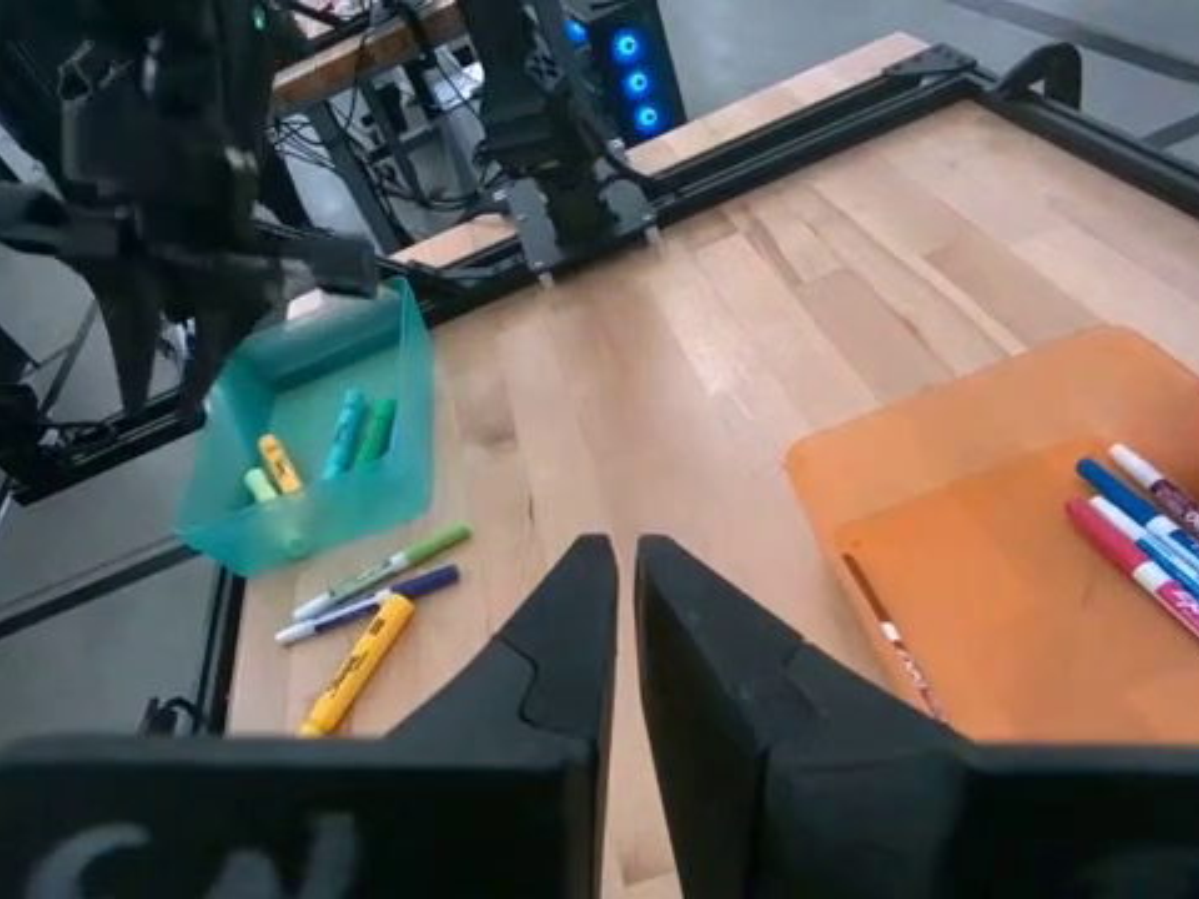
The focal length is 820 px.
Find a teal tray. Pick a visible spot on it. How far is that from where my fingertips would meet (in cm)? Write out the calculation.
Where the fingertips would meet: pixel (636, 593), depth ≈ 10.9 cm
Teal tray: pixel (358, 345), depth ≈ 78.9 cm
Forward = object depth - fingertip depth = 78.9 - 10.9 = 68.0 cm
Right of the fingertips ≈ -20.3 cm
Down from the fingertips ≈ -12.4 cm
Straight-line distance = √(forward² + right² + down²) = √(68.0² + (-20.3)² + (-12.4)²) = 72.0 cm
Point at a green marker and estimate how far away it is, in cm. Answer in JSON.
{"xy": [440, 540], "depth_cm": 57.0}
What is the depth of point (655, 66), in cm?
277.7
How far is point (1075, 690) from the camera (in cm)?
35.9
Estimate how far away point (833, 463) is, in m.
0.45
